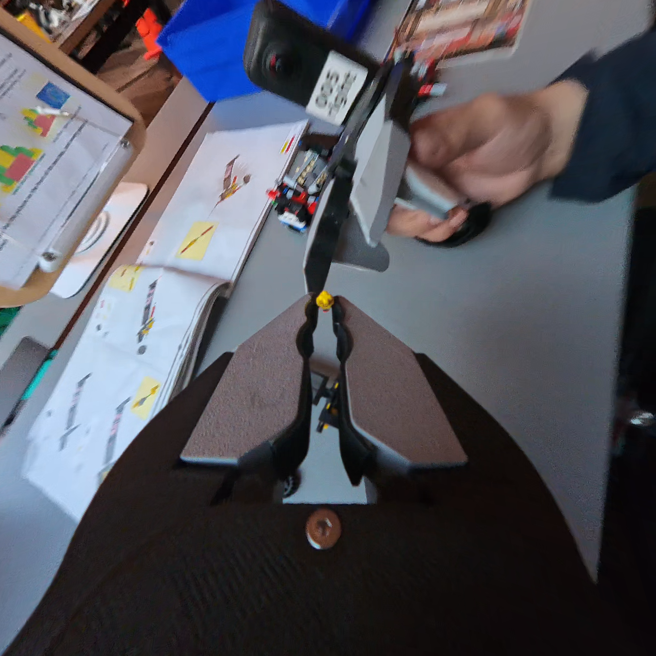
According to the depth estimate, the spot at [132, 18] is 141.4 cm from the camera.
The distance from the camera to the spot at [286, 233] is 33.1 cm.
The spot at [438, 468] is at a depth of 6.4 cm.
